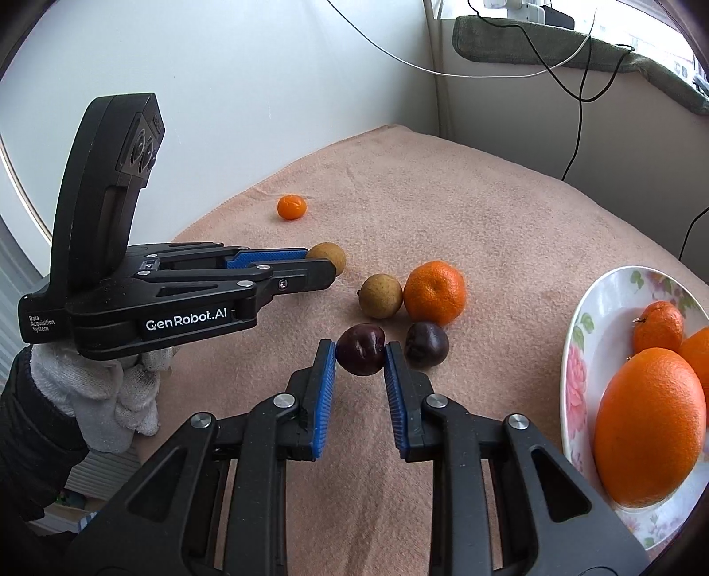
If the small dark plum at (360, 344) marks the destination, how far should the brown fruit at (380, 294) travel left/right, up/down and forward/back as the camera sees it? Answer: 1.2 centimeters to the left / 2.0 centimeters down / 3.9 centimeters back.
Is the brown fruit at (380, 294) more than 5 centimeters wide? Yes or no? Answer: No.
